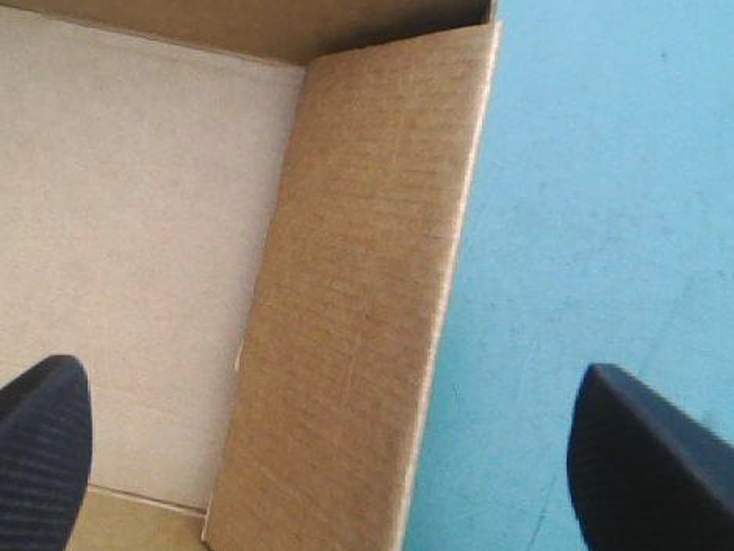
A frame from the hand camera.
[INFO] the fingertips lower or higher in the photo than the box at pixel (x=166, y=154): Lower
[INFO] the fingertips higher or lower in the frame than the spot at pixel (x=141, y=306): Lower
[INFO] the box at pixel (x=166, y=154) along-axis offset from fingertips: 185 mm
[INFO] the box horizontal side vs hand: Left
